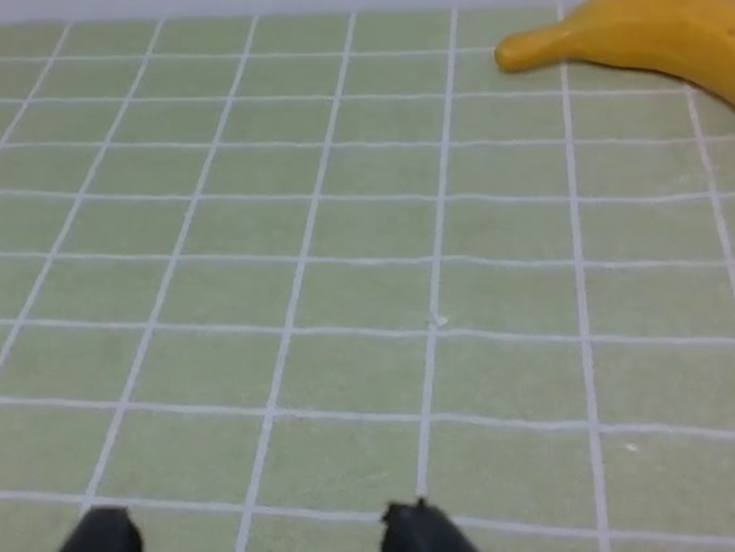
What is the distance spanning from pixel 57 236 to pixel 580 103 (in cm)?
21.8

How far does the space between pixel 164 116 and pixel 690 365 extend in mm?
250

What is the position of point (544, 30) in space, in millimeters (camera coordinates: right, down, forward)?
(75, -105, 520)

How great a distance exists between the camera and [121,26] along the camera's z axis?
1.903 feet

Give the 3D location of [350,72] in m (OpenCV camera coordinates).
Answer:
(-0.008, -0.091, 0.527)

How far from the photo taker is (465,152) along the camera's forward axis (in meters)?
0.47

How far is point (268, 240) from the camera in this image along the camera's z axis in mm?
427

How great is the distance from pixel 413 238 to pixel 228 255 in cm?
6.6

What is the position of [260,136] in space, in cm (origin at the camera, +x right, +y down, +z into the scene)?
(-4.4, -5.8, 48.8)

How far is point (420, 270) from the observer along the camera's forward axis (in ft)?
1.34

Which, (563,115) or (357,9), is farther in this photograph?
(357,9)

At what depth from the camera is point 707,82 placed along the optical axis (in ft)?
1.59

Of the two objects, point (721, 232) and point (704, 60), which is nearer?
point (721, 232)

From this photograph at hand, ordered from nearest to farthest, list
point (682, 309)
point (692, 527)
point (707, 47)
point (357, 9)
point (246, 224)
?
point (692, 527), point (682, 309), point (246, 224), point (707, 47), point (357, 9)

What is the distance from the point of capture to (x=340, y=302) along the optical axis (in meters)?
0.40

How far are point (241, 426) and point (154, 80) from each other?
237mm

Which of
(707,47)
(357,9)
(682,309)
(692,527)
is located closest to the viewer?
(692,527)

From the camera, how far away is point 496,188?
0.45 metres

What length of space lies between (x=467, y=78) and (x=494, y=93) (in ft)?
0.06

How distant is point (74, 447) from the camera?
34.3 cm

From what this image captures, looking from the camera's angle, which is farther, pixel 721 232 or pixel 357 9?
pixel 357 9

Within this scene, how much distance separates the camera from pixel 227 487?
0.33m
